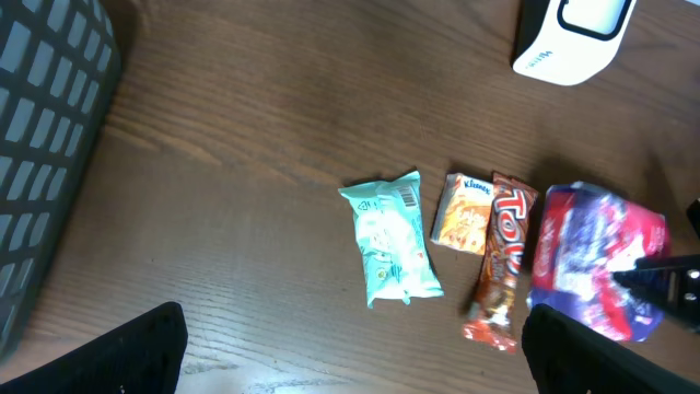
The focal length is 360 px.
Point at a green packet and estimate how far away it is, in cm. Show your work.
Location: (385, 201)
Edge pixels: (359, 249), (422, 234)
Size in pixels = sqrt((422 - 359)**2 + (249 - 234)**2) = 65 px
Physical size ~ 6.3 cm
Depth = focal length * physical size / size in pixels = 360 * 6.3 / 65 = 34.9 cm
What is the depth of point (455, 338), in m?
0.377
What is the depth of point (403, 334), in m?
0.367
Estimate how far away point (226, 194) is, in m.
0.344
